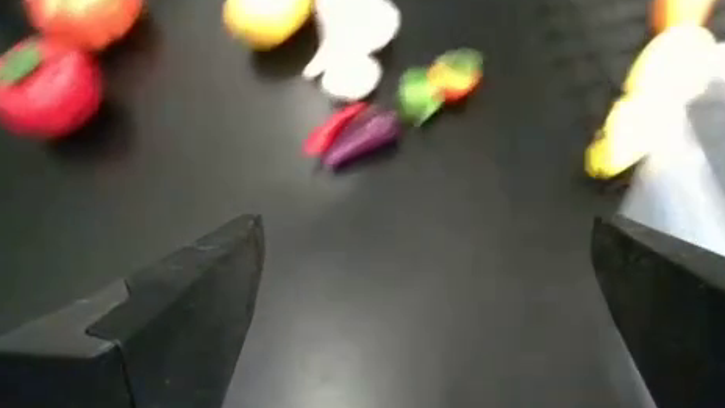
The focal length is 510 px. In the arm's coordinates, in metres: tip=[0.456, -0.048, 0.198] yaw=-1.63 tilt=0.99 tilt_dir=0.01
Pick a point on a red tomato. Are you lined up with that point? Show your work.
Red tomato: pixel (42, 80)
Where the gripper would land if it went straight down: (451, 407)
Gap right in the image ≈ -0.266 m
Gap up in the image ≈ 0.196 m
Image right, in the arm's axes = (cos(yaw), sin(yaw)) = (cos(-1.63), sin(-1.63)) = (-0.059, -0.998)
Image up, in the arm's axes = (-sin(yaw), cos(yaw)) = (0.998, -0.059)
Move = gap right · image right + gap up · image up = -0.266 · (-0.059, -0.998) + 0.196 · (0.998, -0.059) = (0.211, 0.254) m
Goal = tip + move = (0.456, -0.048) + (0.211, 0.254) = (0.667, 0.206) m
Length of the move = √(0.211² + 0.254²) = 0.330 m
Lined up (within 0.02 m)? 0.330 ≥ 0.02, so no
